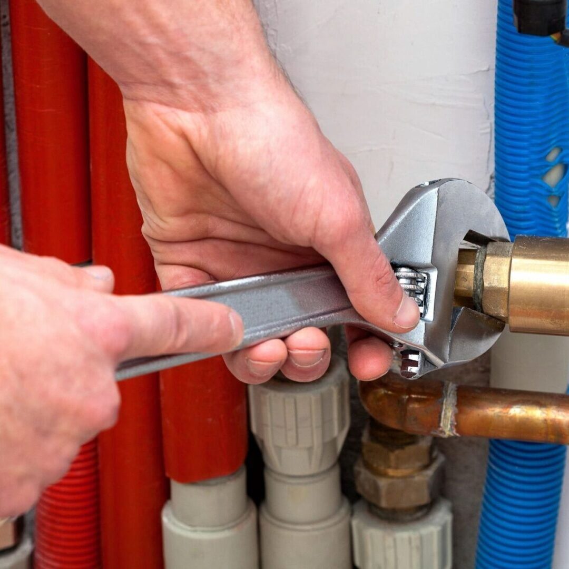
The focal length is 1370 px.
Guess the length of the brass nut seen at <400, 486>.
A) 165 millimeters
B) 34 millimeters
C) 75 millimeters
B
Depth comparison between the brass coupling seen at <397, 473> and the chrome wrench seen at <329, 301>: which is farther?
A) the brass coupling
B) the chrome wrench
A
10 millimeters wide hole, the brass coupling seen at <397, 473> pass or not
A) No
B) Yes
A
Can the hand, opened 20 millimeters, get around the plumbing pipe seen at <203, 421>?
A) Yes
B) No
B
i need the depth for the brass nut seen at <400, 486>
A) 894 millimeters
B) 553 millimeters
C) 1444 millimeters
D) 342 millimeters
B
